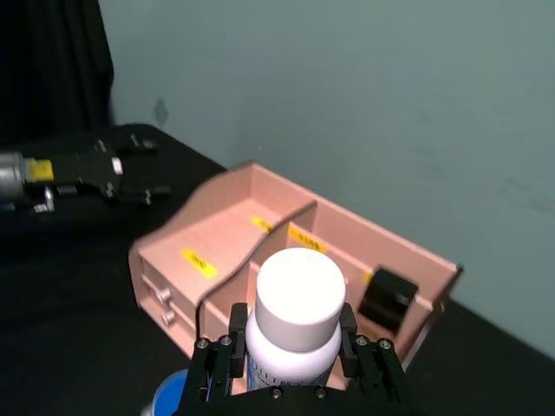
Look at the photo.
Between the white cap at [301, 289] and the white-capped bottle at [293, 331], the distance is 15 mm.
The distance from the camera to the white cap at [301, 289] is 128 mm.
The estimated width of the white cap at [301, 289] is 31 mm.
